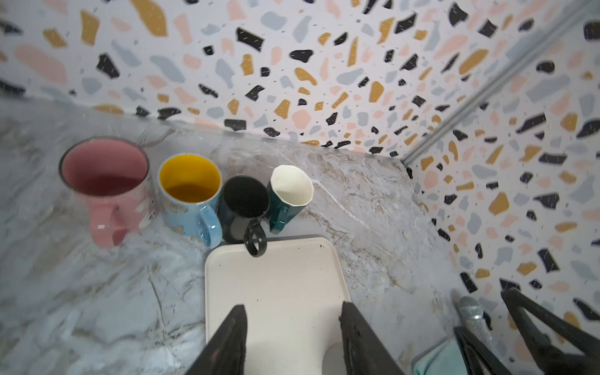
Explaining to a person looking back at the camera: is the black mug at (244,203) on their left or right relative to the pink mug at (105,166)?
left

If the wrist camera were remounted upside down, on which side of the gripper would the pink mug at (105,166) show up in its photos, left or right?
right

